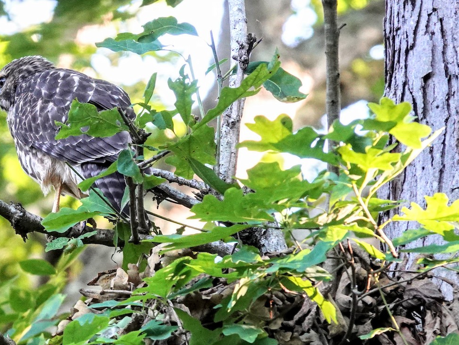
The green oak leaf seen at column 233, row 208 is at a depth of 135 cm.
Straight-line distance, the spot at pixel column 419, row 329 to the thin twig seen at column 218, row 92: 51 cm.
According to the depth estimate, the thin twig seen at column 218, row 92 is 163 cm from the camera.
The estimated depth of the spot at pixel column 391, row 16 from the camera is 199 cm.
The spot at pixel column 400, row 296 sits 158 cm from the camera.
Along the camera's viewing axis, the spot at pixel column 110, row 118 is 150 cm out.
